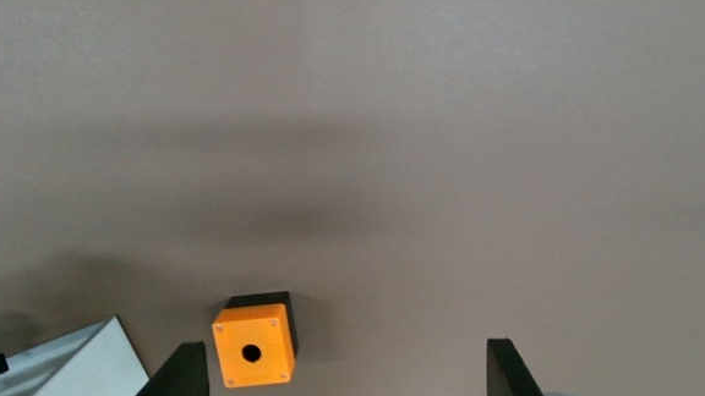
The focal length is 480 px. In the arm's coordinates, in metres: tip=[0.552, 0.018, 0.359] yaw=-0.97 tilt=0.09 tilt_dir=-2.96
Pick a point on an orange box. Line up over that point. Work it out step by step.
Orange box: pixel (255, 334)
Where the gripper would land: (377, 164)
Error right in the picture ≈ -0.128 m
Error up in the picture ≈ -0.169 m
Picture right, in the arm's axes = (cos(yaw), sin(yaw)) = (cos(-0.97), sin(-0.97)) = (0.565, -0.825)
Picture up, in the arm's axes = (-sin(yaw), cos(yaw)) = (0.825, 0.565)
Move = error right × picture right + error up × picture up = -0.128 × (0.565, -0.825) + (-0.169) × (0.825, 0.565) = (-0.212, 0.010) m
Goal = tip + move = (0.552, 0.018) + (-0.212, 0.010) = (0.340, 0.028) m
Distance to move = √((-0.212)² + 0.010²) = 0.212 m
Lined up already (within 0.02 m)? 0.212 ≥ 0.02, so no
